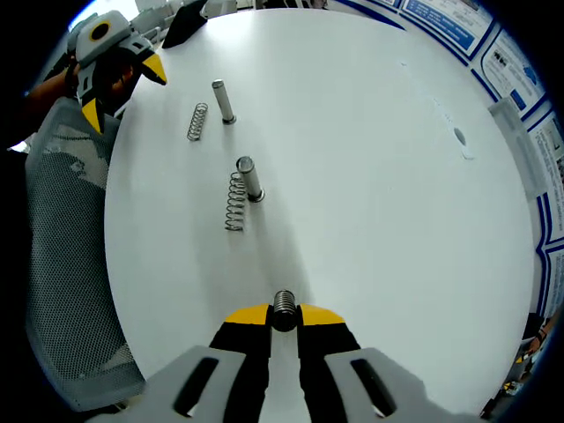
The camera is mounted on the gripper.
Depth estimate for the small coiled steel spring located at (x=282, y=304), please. Estimated at 11.8 cm.
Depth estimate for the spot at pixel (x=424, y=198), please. Estimated at 17.4 cm.
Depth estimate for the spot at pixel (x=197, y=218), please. Estimated at 16.1 cm.
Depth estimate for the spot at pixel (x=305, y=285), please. Estimated at 15.1 cm.
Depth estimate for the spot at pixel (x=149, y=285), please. Estimated at 14.4 cm.
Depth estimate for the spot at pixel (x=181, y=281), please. Estimated at 14.7 cm.
